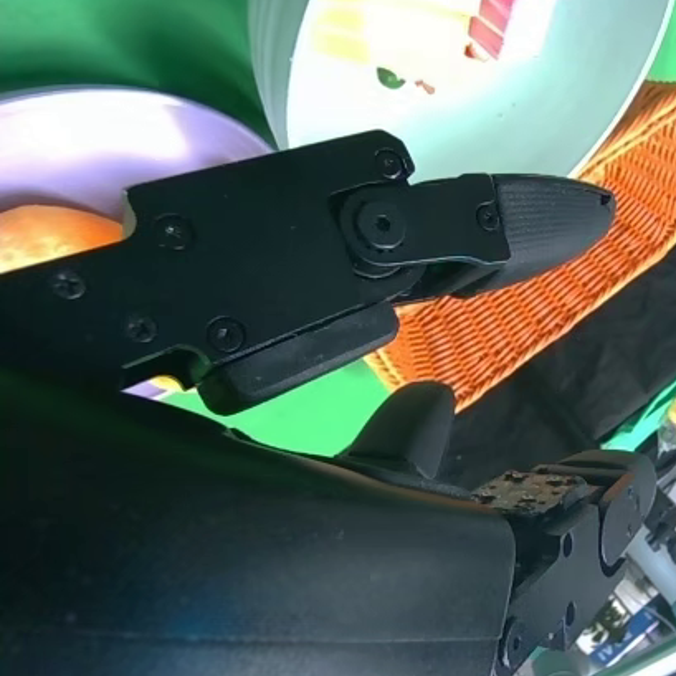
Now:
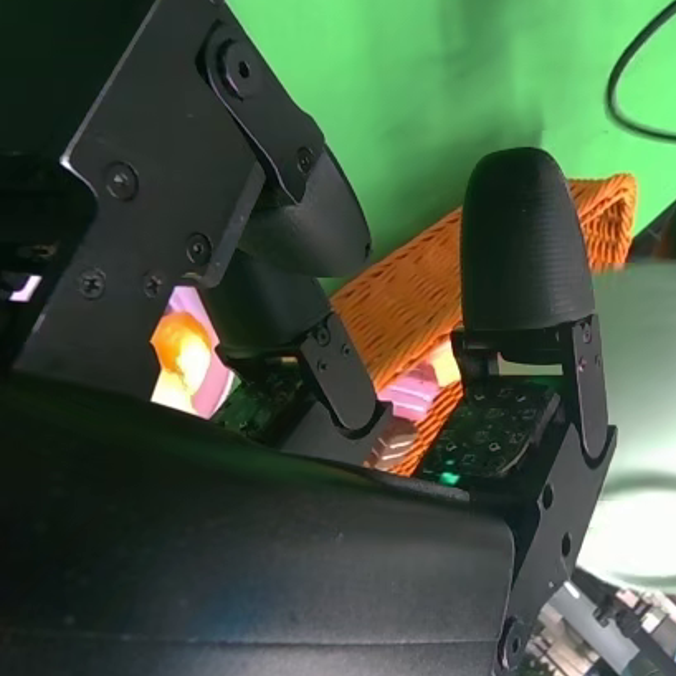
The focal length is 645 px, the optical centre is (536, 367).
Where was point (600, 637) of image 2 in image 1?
[657, 568]
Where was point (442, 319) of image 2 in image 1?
hidden
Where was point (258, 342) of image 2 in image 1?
moved
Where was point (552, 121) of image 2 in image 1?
hidden
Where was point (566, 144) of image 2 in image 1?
hidden
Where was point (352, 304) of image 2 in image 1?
hidden
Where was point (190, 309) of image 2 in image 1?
hidden
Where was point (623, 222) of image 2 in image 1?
out of view
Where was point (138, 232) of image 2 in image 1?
on the gripper
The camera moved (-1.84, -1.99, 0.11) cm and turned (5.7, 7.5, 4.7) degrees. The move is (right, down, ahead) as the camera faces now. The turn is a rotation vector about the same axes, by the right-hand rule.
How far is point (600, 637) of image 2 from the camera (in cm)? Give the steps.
Same point in image 1: (657, 568)
Lens distortion: small
Corrected for the turn = (657, 568) rotated by (-5.7, -7.5, -4.7) degrees = (593, 629)
Shift in y = 629 - 637 = -8 px, too small to triangulate
Estimated depth ~ 142.6 cm
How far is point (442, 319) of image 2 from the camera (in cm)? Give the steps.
Same point in image 1: hidden, so can't triangulate
Estimated depth ~ 37.6 cm
